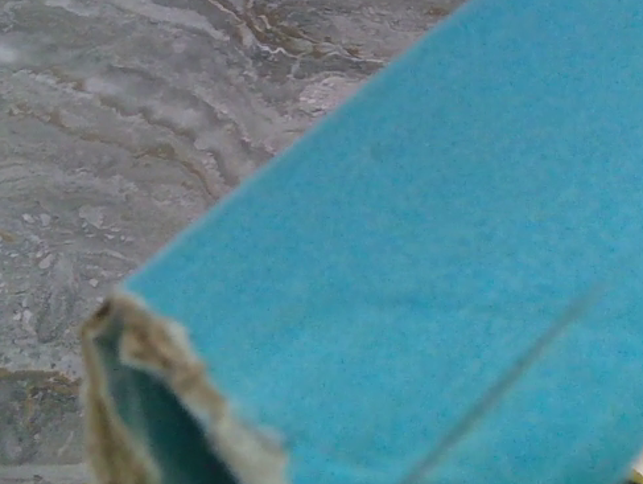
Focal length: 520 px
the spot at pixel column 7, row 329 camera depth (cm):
16
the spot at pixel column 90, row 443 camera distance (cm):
15
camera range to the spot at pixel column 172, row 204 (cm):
19
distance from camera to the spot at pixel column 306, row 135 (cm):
20
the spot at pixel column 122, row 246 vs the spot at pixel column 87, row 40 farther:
spot at pixel column 87, row 40
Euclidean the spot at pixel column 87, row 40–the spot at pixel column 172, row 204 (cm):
10
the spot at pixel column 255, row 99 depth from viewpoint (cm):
21
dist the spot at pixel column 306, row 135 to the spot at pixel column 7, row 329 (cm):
12
